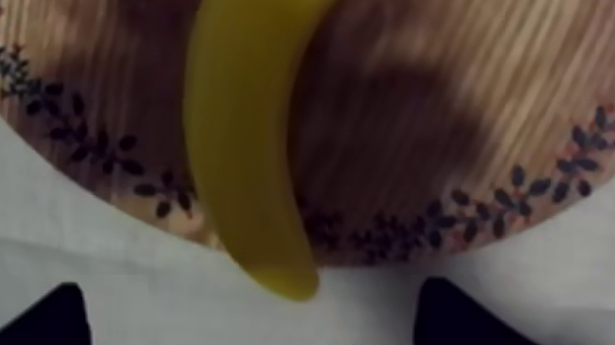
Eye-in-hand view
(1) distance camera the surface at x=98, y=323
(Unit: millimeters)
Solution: Approximately 239 millimetres.
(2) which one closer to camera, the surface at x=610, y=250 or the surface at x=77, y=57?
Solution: The surface at x=77, y=57.
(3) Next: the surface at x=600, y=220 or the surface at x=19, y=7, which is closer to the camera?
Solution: The surface at x=19, y=7.
